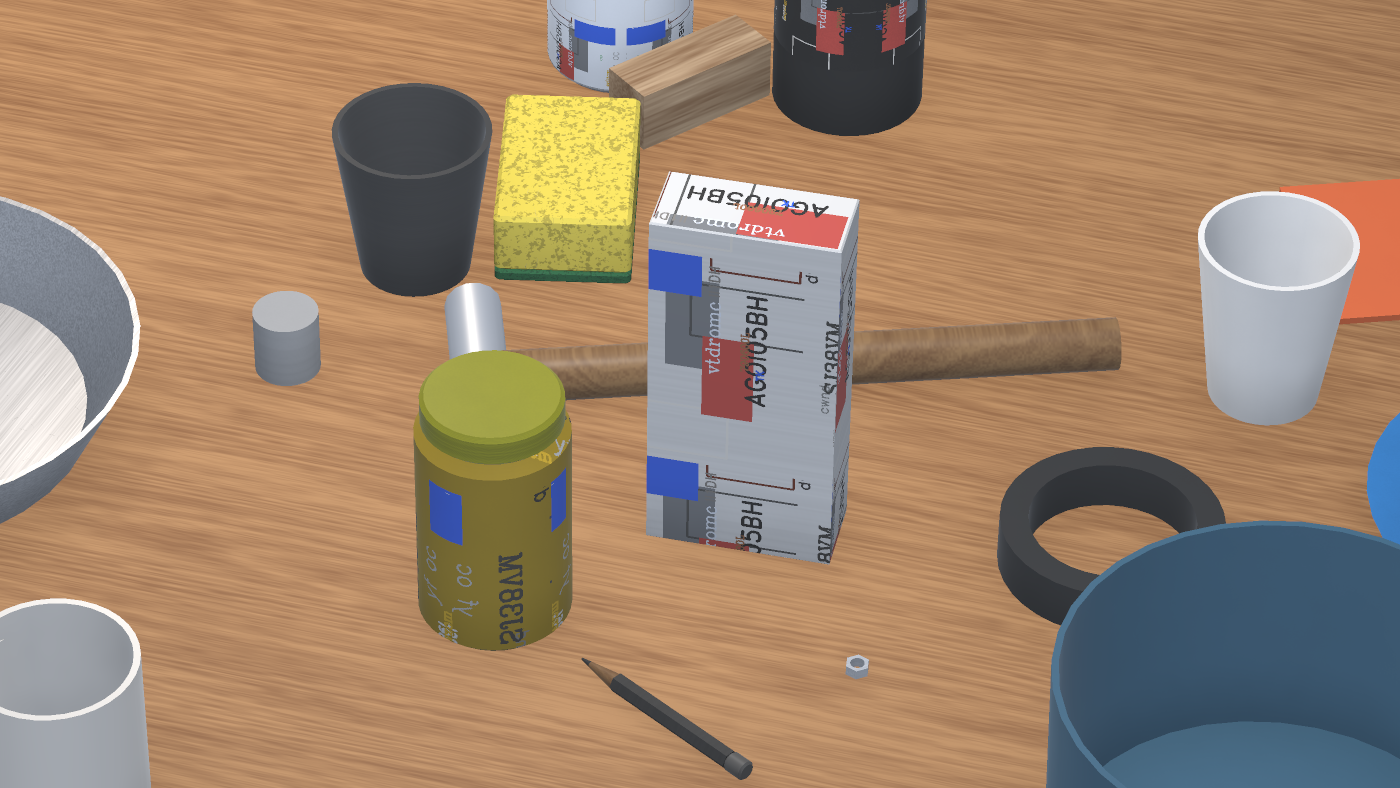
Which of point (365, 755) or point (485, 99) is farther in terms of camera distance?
point (485, 99)

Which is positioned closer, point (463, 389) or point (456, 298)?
point (463, 389)

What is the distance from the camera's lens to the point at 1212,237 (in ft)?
7.82

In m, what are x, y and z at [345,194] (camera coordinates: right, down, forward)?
(-0.169, -0.095, 2.447)

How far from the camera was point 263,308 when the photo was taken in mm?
2406

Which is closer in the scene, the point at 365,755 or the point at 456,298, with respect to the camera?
the point at 365,755

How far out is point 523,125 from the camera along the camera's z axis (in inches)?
98.81

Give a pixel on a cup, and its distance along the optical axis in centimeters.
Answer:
[1272,301], 234.1 centimeters

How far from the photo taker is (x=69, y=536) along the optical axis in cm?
232.9

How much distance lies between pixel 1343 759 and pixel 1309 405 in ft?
0.78

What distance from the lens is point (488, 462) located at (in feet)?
7.22

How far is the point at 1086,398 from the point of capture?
7.921ft

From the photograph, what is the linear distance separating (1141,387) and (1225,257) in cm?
7.5

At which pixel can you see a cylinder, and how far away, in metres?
(286, 338), 2.395 metres

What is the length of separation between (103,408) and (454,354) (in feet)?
0.56

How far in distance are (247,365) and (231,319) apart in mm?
36

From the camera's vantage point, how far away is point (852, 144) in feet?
8.41

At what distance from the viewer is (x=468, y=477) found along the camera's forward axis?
2.20 m

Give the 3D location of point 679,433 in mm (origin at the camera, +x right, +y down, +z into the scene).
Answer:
(-9, 18, 2291)
